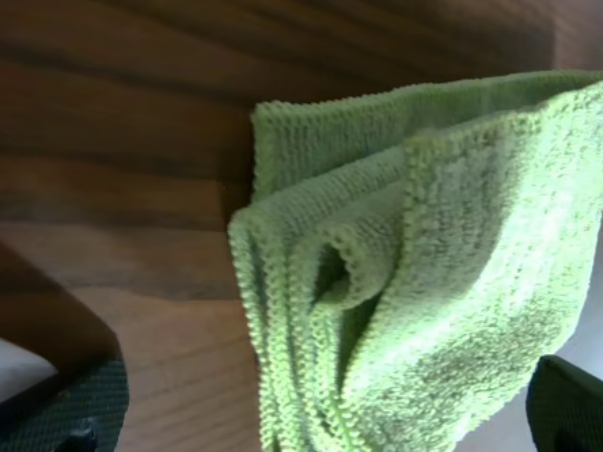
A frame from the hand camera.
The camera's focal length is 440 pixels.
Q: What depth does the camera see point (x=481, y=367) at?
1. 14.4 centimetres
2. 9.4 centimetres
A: 1
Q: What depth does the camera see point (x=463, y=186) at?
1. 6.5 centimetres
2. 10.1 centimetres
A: 2
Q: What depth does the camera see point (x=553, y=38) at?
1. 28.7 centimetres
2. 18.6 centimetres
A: 2
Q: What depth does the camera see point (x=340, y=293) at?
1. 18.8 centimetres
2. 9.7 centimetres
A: 2
